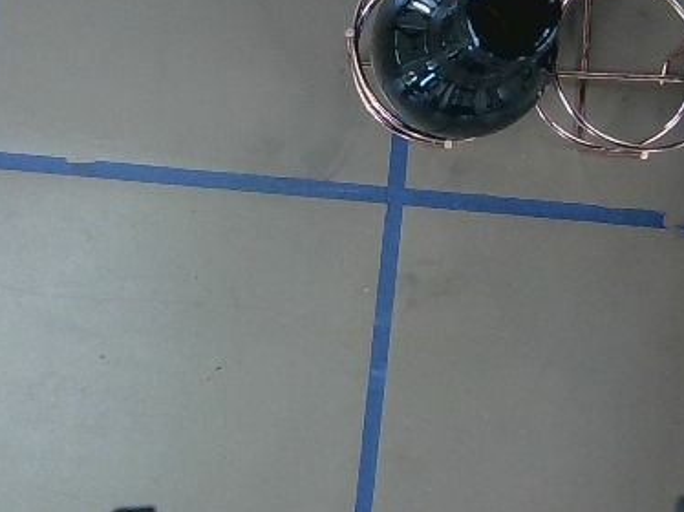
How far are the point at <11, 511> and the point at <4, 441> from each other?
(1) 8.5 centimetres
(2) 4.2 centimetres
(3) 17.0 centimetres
(2) 4.2 centimetres
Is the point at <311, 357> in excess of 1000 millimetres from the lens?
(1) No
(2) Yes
(1) No
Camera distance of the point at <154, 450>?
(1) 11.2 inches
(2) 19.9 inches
(2) 19.9 inches
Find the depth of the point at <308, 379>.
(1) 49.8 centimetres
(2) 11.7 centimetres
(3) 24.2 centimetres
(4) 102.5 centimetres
(1) 49.8 centimetres
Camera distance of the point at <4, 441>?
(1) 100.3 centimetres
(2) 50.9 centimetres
(2) 50.9 centimetres
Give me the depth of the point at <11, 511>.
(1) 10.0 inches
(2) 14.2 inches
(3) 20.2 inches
(3) 20.2 inches
